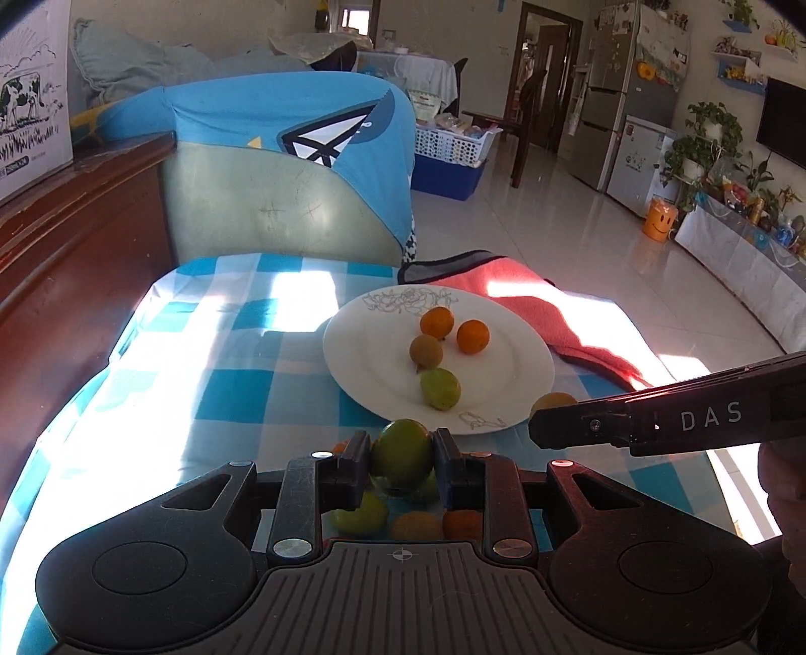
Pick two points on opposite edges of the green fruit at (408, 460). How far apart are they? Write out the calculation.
Actual span ≈ 2.4 cm
Edges: (379, 435), (428, 477)
Span in the image = sqrt((428 - 379)^2 + (477 - 435)^2) = 65 px
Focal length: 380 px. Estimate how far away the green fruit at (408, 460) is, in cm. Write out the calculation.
Distance from the camera = focal length * actual span / span in the image = 380 * 2.4 / 65 = 14.0 cm
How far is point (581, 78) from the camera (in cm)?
276.4
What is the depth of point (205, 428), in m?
0.245
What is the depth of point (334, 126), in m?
0.357
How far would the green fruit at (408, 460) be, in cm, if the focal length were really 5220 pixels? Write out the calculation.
Distance from the camera = focal length * actual span / span in the image = 5220 * 2.4 / 65 = 192.7 cm
